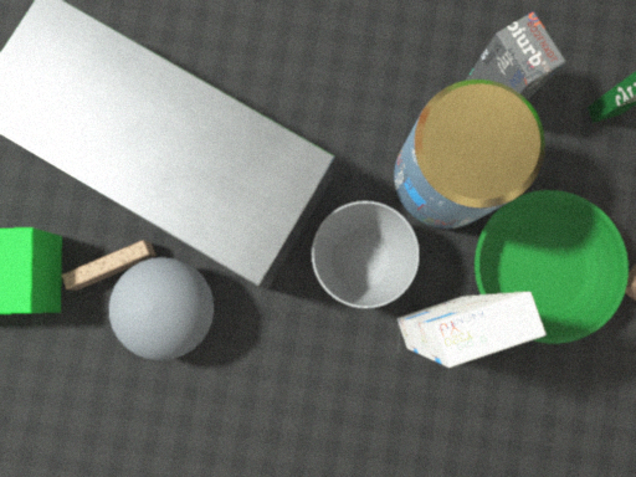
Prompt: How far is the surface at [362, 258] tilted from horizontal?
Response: About 0 degrees.

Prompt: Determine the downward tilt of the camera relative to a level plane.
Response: About 84 degrees.

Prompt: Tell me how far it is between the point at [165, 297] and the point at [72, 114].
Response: About 124 mm.

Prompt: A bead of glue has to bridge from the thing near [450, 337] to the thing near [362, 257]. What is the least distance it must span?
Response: About 15 mm.

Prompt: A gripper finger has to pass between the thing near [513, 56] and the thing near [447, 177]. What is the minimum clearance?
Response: About 15 mm.

